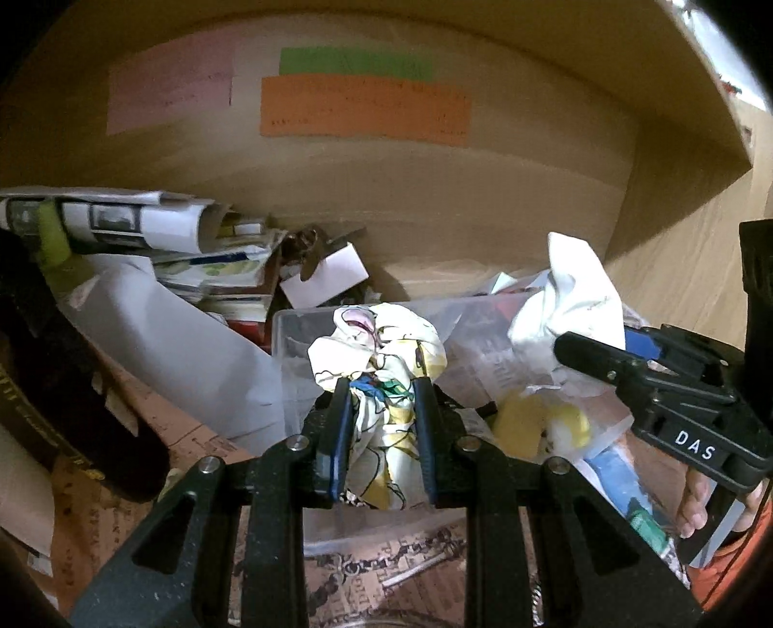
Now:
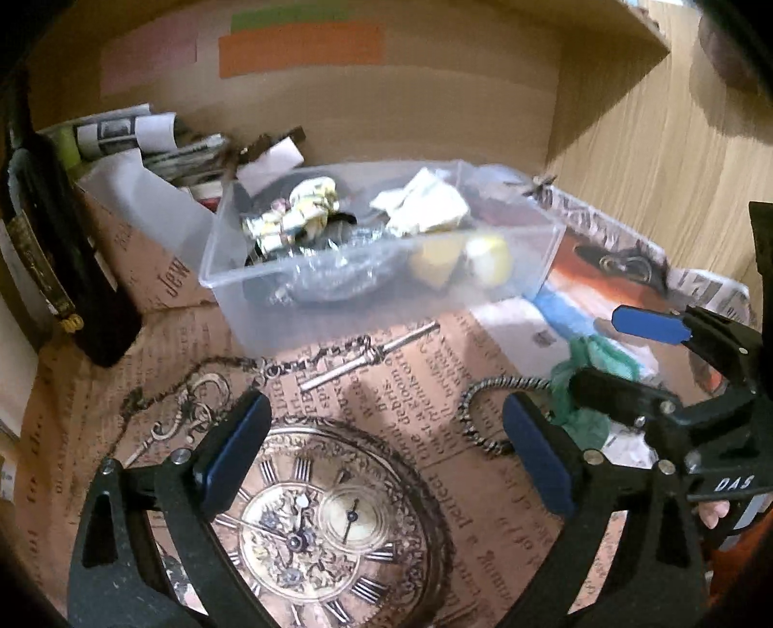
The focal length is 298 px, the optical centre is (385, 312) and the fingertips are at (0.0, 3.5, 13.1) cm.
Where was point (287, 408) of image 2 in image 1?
[370, 603]
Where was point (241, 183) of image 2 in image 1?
[295, 312]
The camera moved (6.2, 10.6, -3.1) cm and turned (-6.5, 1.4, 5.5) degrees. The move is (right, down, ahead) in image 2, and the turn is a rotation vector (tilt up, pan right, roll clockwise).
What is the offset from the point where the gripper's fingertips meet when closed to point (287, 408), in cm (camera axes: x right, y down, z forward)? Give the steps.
Same point in image 1: (370, 603)
Lens distortion: too large to triangulate
Depth by eye ~ 16.3 cm
Right of the camera ~ -5.8 cm
Down from the camera ~ 5.7 cm
Offset = (right, down, depth) - fingertips = (-5.8, 5.7, 16.3) - (0.0, 3.5, 13.1) = (-5.8, 2.2, 3.2) cm
Between the fingers? no
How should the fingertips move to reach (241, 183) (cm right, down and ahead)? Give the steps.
Same point in image 1: (295, 312)
Lens distortion: too large to triangulate
Depth by eye ~ 23.8 cm
Right of the camera ~ -13.6 cm
Down from the camera ~ -12.1 cm
Offset = (right, down, depth) - fingertips = (-13.6, -12.1, 23.8) - (0.0, 3.5, 13.1) = (-13.6, -15.6, 10.7) cm
Between the fingers? no
